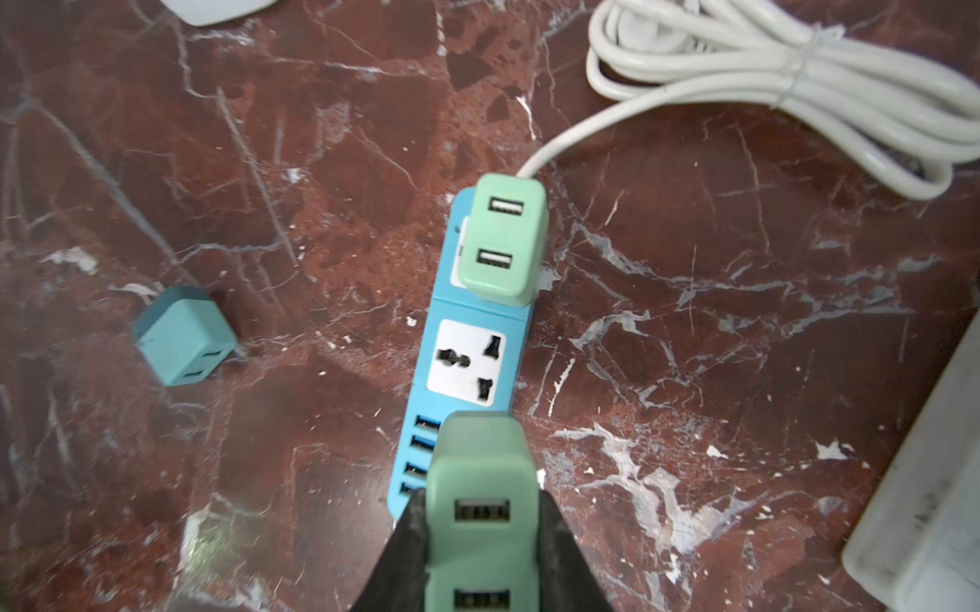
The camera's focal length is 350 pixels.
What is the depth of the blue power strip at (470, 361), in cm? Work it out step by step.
Real span ~ 4.9 cm
Endpoints: (420, 350), (517, 372)
Apparent span = sqrt((517 - 420)**2 + (372 - 350)**2) = 99 px
Depth = focal length * real span / apparent span = 350 * 4.9 / 99 = 17.3 cm
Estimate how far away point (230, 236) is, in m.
0.236
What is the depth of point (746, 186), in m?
0.179
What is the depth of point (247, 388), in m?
0.225
